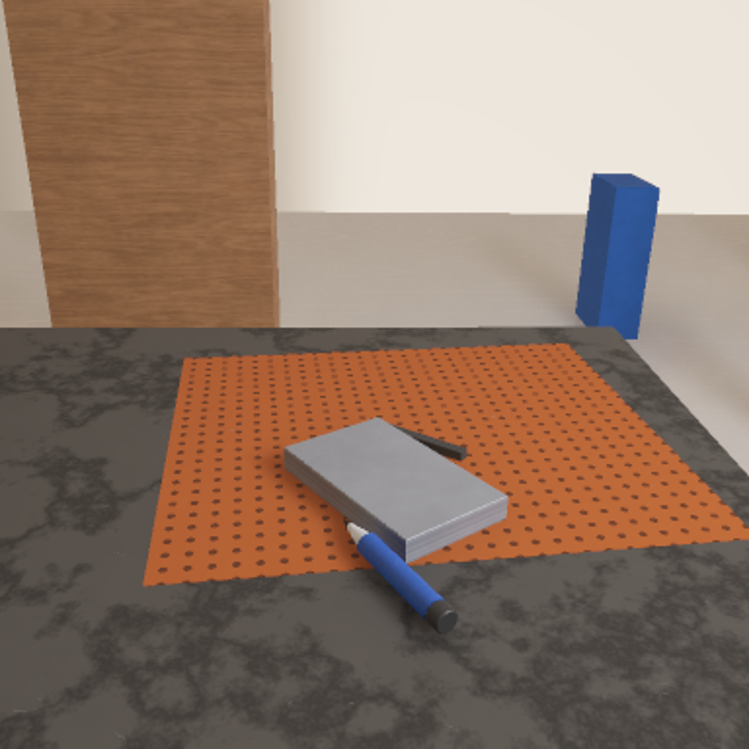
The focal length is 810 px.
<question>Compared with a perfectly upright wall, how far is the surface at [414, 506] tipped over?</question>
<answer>90 deg</answer>
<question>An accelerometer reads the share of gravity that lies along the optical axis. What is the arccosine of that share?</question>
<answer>66 deg</answer>
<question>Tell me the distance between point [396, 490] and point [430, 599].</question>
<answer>13 cm</answer>
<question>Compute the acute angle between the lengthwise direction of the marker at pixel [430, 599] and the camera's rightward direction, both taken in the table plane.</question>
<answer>58 deg</answer>
